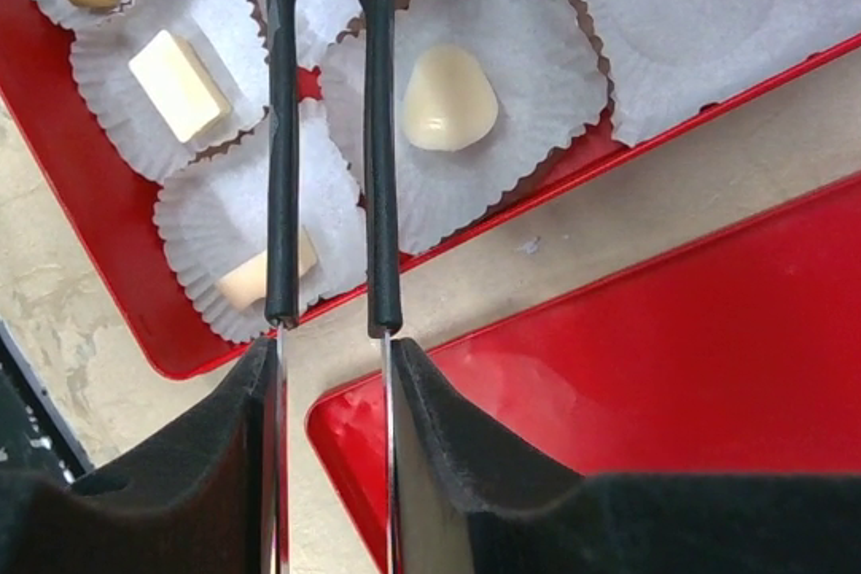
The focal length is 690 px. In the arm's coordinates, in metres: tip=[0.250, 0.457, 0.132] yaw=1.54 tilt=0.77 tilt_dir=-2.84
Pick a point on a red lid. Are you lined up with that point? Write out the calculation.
Red lid: at (793, 349)
Going straight down, the gripper lands at: (432, 268)
Error right in the image ≈ 0.122 m
Error up in the image ≈ -0.020 m
Image right, in the arm's axes = (cos(yaw), sin(yaw)) = (cos(1.54), sin(1.54)) = (0.031, 1.000)
Image up, in the arm's axes = (-sin(yaw), cos(yaw)) = (-1.000, 0.031)
Move = error right * image right + error up * image up = 0.122 * (0.031, 1.000) + (-0.020) * (-1.000, 0.031) = (0.024, 0.121) m
Target = tip + move = (0.250, 0.457) + (0.024, 0.121) = (0.274, 0.578) m
Length of the move = sqrt(0.024^2 + 0.121^2) = 0.123 m
Lined up (within 0.02 m)? 0.123 >= 0.02, so no
